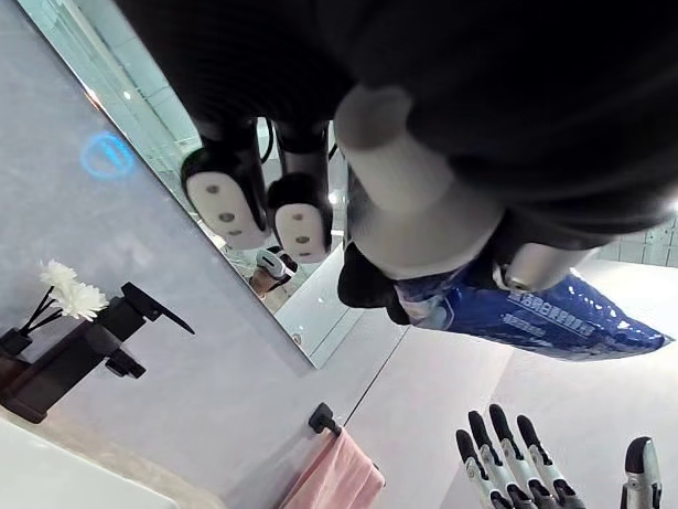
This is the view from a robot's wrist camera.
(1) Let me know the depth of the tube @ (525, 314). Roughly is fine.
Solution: 0.13 meters
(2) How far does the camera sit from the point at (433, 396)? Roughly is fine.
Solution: 1.12 meters
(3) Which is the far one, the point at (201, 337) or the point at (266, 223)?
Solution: the point at (201, 337)
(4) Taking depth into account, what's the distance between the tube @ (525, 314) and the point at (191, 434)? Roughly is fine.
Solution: 0.60 meters
